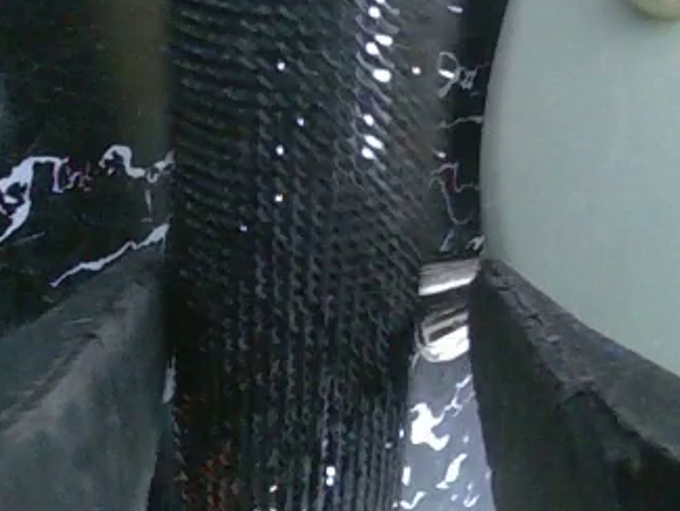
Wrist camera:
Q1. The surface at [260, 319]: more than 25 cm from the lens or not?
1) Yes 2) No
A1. 2

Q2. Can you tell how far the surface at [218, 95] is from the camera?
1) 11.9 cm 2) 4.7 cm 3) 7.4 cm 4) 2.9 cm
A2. 1

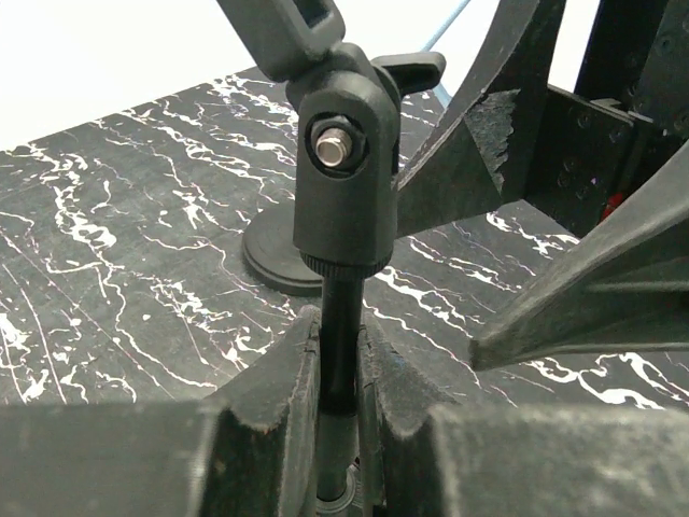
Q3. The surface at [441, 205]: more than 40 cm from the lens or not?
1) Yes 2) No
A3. 2

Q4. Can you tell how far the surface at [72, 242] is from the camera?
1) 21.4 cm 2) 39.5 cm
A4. 2

